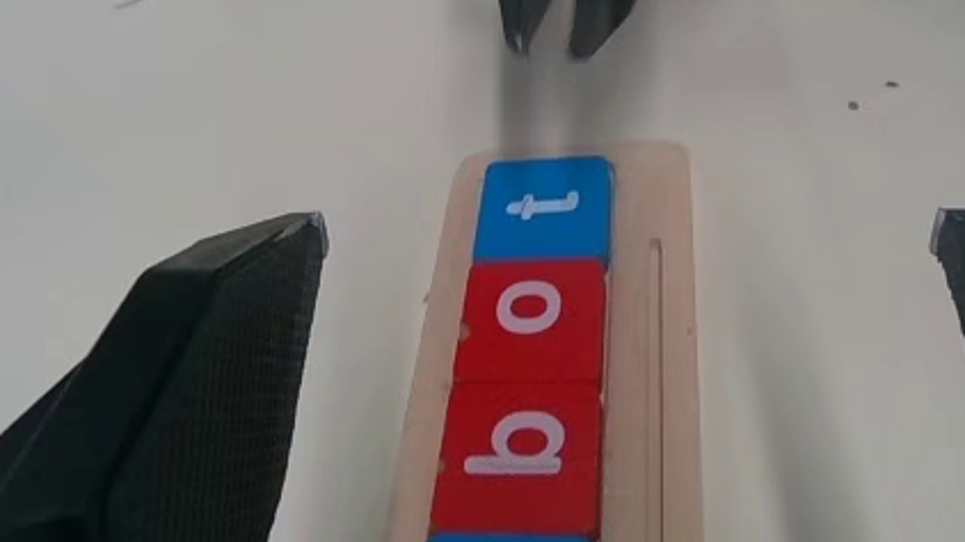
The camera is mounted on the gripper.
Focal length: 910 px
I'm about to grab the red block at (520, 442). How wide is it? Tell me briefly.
2.9cm or so.
